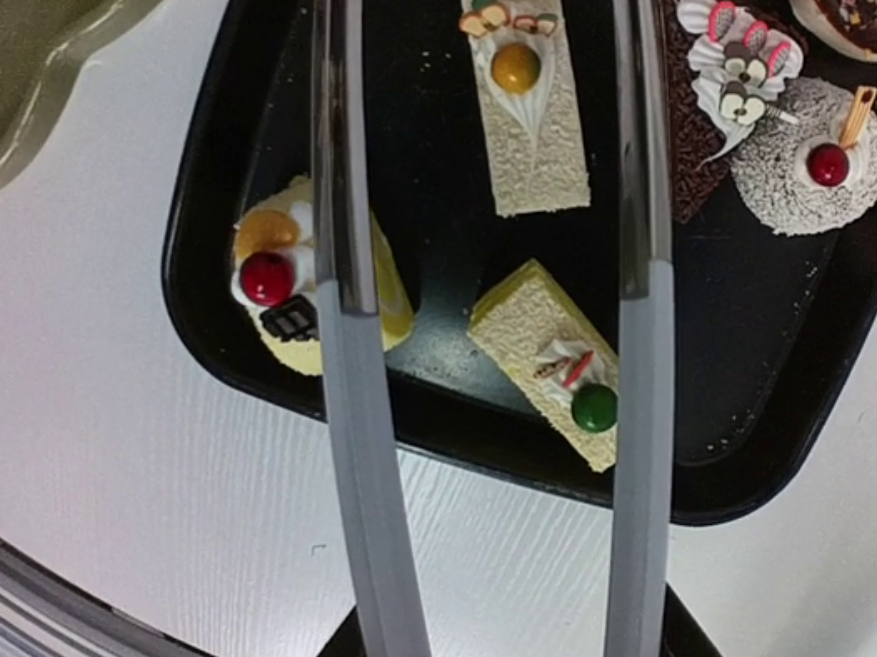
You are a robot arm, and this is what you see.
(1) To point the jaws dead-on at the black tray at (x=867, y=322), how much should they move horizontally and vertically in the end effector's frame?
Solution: You'd go 125 mm to the right and 3 mm up.
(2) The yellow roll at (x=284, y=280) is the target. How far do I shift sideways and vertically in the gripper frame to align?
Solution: In the gripper's frame, pointing the fingers straight at the yellow roll at (x=284, y=280) calls for a shift of 59 mm to the left and 33 mm up.
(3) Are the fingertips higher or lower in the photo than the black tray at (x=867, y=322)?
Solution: In the photo, the fingertips appear lower than the black tray at (x=867, y=322).
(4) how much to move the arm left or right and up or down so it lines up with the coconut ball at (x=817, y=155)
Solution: Shift 90 mm to the right and 61 mm up.
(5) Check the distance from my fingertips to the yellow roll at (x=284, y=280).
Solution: 94 mm from the fingertips.
